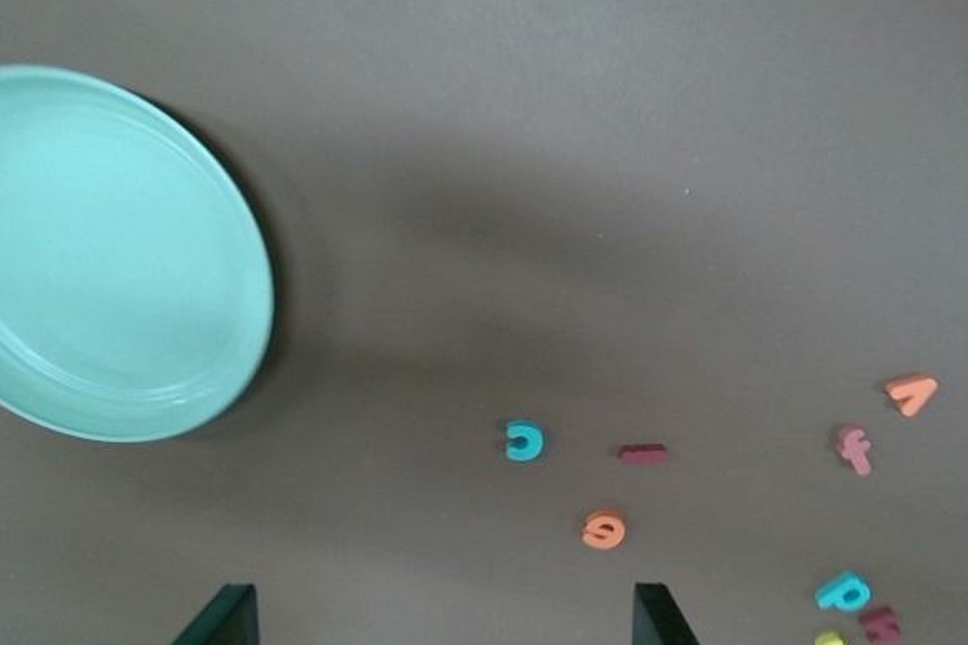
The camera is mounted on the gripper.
the green plate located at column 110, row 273 vertical displacement from end effector boresight, wrist camera (centimeters)	up 9
the green plate lateral side relative to the gripper	left
lens-to-green plate distance (centimeters)	35
